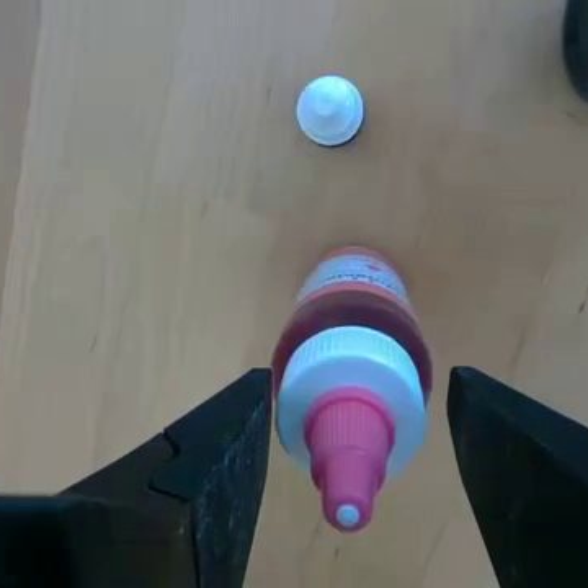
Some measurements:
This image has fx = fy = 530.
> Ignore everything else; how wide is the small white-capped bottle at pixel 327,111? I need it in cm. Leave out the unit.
1.9
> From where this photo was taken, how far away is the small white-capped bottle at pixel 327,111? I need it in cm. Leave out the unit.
14.2
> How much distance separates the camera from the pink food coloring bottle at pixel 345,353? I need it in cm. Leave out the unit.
9.7
